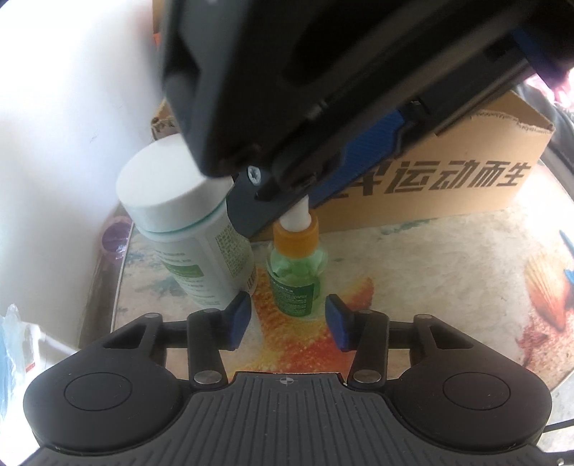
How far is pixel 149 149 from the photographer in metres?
0.109

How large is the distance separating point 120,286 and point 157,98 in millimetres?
1290

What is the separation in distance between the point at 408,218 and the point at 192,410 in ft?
0.657

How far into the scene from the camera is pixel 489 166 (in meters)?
0.157

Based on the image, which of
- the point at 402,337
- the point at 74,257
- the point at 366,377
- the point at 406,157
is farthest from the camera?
the point at 74,257

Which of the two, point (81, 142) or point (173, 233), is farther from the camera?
point (81, 142)

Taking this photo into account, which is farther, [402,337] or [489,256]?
[489,256]

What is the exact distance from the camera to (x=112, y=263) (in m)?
0.724

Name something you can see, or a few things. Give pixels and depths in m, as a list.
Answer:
- worktop [448, 272]: 0.178 m
- small green dropper bottle [296, 278]: 0.126 m
- orange starfish [291, 341]: 0.157 m

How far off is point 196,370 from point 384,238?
0.172 meters

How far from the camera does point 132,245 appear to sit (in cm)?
20.7

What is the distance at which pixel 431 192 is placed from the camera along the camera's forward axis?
0.177m

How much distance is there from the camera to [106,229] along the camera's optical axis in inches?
28.32

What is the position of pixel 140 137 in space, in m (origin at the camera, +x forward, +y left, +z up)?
(1.004, 0.655, 0.440)

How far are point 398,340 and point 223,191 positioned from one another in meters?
0.087

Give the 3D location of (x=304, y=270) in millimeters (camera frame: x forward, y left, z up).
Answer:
(123, -7, -15)

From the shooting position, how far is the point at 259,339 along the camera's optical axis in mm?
158

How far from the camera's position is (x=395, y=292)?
17.3 centimetres
